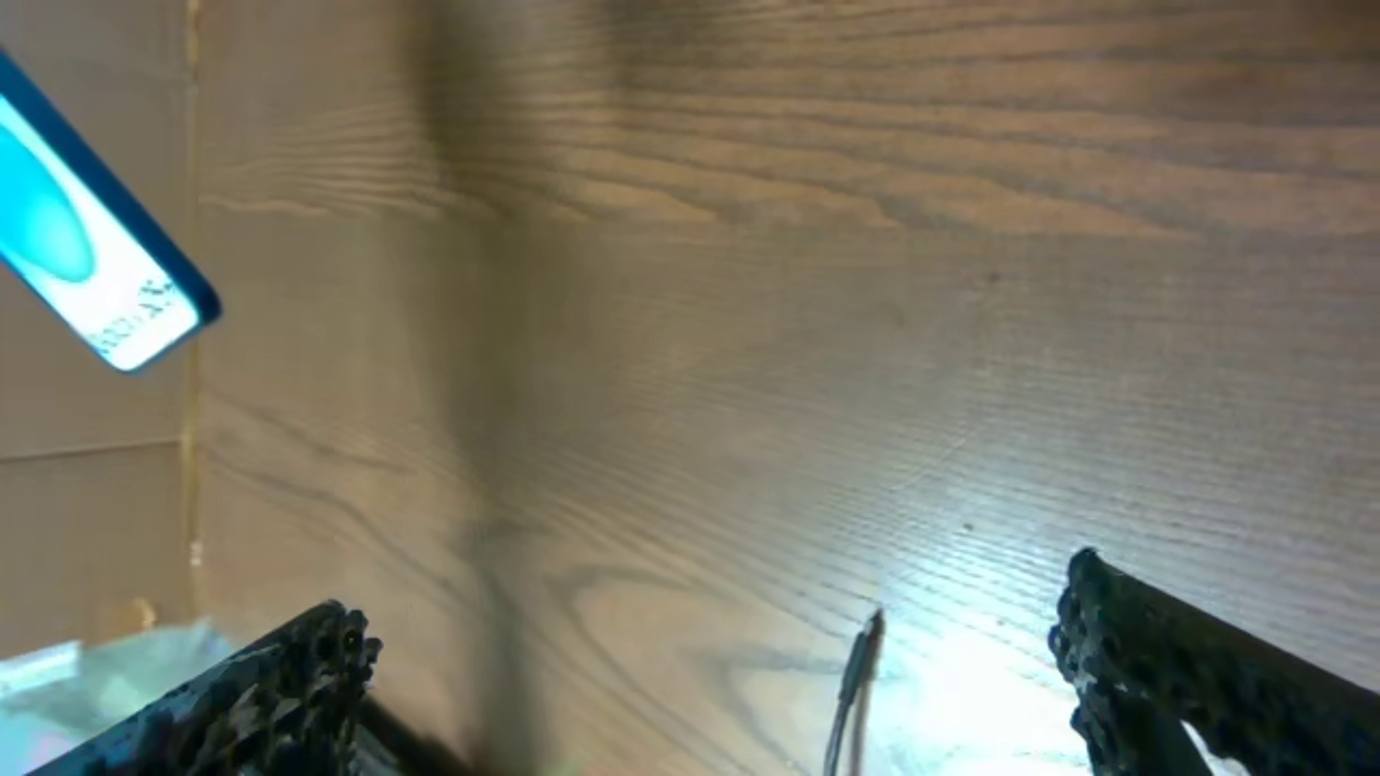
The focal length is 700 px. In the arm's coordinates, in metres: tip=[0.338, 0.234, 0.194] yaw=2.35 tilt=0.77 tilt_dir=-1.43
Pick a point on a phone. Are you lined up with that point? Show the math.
Phone: pixel (89, 248)
Where the gripper would land if lowered straight down: (1025, 481)
Gap right in the picture: about -0.197 m
Gap up in the picture: about 0.072 m
Picture right, in the arm's axes = (cos(yaw), sin(yaw)) = (cos(2.35), sin(2.35)) = (-0.703, 0.711)
Picture up, in the arm's axes = (-sin(yaw), cos(yaw)) = (-0.711, -0.703)
Move = gap right * picture right + gap up * picture up = -0.197 * (-0.703, 0.711) + 0.072 * (-0.711, -0.703) = (0.087, -0.191) m
Target = tip + move = (0.338, 0.234) + (0.087, -0.191) = (0.425, 0.043) m
Length of the move = sqrt(0.087^2 + (-0.191)^2) = 0.210 m
Lined up (within 0.02 m)? 0.210 >= 0.02, so no
